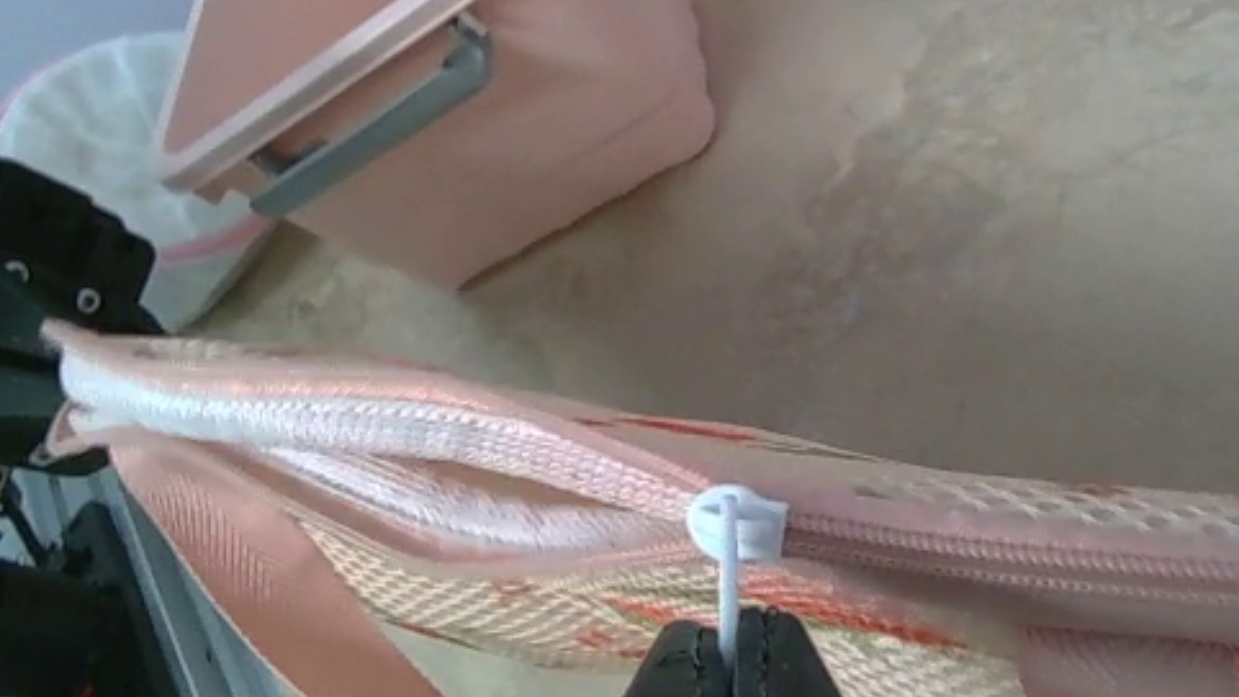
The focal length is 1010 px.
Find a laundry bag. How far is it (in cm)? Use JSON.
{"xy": [83, 122], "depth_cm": 56.9}
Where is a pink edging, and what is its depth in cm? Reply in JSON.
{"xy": [196, 245], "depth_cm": 56.0}
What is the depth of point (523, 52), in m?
0.37
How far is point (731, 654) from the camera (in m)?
0.08
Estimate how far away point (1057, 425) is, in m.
0.31
